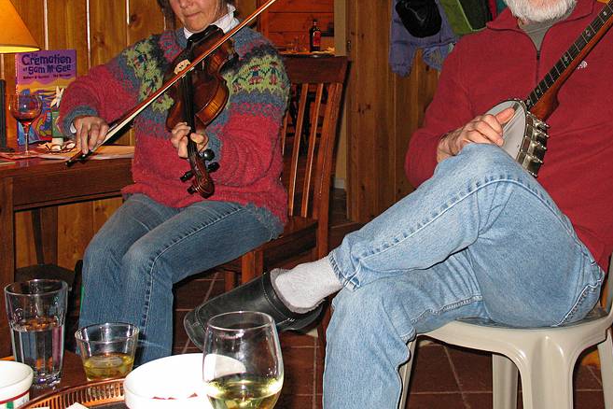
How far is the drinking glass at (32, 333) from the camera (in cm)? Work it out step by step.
Edges: (37, 279), (37, 388)
Actual size ≈ 16.3 cm
Size in the image = 388 - 279 = 109 px
Focal length ≈ 770 px
Depth = focal length * actual size / size in the image = 770 * 16.3 / 109 = 115.1 cm
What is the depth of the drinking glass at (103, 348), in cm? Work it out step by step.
Edges: (75, 339), (138, 339)
Actual size ≈ 8.4 cm
Size in the image = 138 - 75 = 63 px
Depth = focal length * actual size / size in the image = 770 * 8.4 / 63 = 102.7 cm
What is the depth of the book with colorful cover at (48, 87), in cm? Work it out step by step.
Edges: (45, 49), (45, 140)
Actual size ≈ 31.9 cm
Size in the image = 140 - 49 = 91 px
Depth = focal length * actual size / size in the image = 770 * 31.9 / 91 = 269.9 cm
